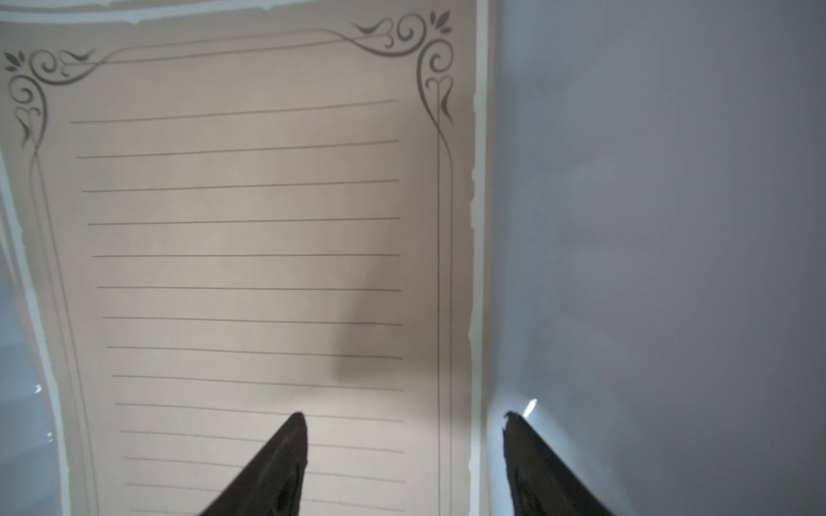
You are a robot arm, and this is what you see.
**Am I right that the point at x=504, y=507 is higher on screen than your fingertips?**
no

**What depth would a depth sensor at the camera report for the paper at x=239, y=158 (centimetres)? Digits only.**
10.5

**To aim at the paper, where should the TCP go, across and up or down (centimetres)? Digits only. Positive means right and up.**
-6.1, 7.1

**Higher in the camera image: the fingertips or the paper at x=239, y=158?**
the paper at x=239, y=158

